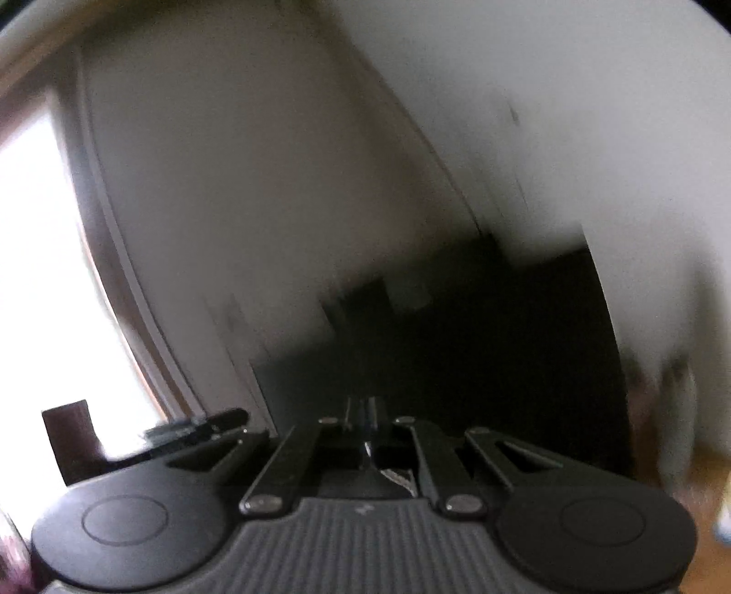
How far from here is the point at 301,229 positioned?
773 mm

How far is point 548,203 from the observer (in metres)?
0.52

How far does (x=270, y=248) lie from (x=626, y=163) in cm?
72.5

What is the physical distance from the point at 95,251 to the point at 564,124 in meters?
1.01

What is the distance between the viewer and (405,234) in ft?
2.72

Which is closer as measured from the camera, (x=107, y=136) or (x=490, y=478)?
(x=490, y=478)

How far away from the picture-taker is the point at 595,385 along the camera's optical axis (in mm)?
328

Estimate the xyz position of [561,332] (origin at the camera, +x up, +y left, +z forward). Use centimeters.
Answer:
(-1.1, -22.1, 34.0)

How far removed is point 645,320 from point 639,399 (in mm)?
143

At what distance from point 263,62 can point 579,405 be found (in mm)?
1041

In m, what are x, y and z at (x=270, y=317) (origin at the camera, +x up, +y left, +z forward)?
(0.013, 0.218, 0.772)

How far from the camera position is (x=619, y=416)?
12.47 inches

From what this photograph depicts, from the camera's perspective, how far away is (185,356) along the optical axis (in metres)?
0.73

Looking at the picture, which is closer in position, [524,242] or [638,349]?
[638,349]

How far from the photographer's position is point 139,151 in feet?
2.13

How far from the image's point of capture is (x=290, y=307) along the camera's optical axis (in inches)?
30.78

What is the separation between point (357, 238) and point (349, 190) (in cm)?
12.3

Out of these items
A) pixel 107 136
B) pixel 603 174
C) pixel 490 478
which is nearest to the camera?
pixel 490 478

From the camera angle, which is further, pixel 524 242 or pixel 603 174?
pixel 524 242

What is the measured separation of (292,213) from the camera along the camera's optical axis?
0.77 meters

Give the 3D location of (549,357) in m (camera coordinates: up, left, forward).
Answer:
(-0.040, -0.212, 0.349)

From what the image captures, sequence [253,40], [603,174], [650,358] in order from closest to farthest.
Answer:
[603,174], [650,358], [253,40]

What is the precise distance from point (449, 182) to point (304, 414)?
2.070ft
